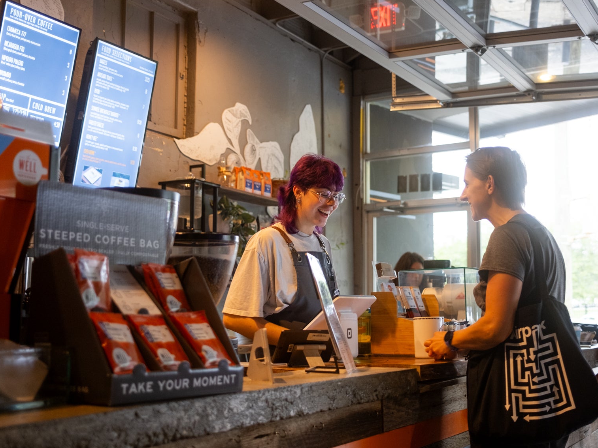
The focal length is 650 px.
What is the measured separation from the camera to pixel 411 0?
12.3 ft

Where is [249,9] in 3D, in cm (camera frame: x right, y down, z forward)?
(-46, -198, 601)

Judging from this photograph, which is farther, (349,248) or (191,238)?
(349,248)

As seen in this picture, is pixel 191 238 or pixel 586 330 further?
pixel 586 330

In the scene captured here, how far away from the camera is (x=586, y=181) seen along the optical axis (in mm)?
6413

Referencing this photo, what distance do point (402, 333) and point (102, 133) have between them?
258 centimetres

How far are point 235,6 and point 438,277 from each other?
4043 mm

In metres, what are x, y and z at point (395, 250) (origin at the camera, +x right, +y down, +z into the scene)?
(1.12, 0.31, 7.46)

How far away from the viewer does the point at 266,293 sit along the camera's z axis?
237cm

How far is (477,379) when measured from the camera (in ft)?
5.88

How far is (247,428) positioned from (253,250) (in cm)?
122

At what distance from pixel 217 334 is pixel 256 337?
0.98 feet

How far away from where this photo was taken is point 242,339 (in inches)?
191

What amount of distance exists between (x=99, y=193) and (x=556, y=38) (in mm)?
3686

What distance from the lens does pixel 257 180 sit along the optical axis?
18.3 ft

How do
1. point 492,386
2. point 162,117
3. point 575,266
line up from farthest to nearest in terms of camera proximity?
point 575,266 > point 162,117 > point 492,386

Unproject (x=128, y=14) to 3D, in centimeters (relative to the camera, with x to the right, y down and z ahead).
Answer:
(-124, -154, 481)

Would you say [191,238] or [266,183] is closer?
[191,238]

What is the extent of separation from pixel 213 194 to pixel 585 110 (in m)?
3.91

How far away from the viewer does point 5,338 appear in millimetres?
1111

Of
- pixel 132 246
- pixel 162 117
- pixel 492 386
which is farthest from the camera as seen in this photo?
pixel 162 117

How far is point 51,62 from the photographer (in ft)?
12.1

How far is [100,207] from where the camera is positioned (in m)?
1.17
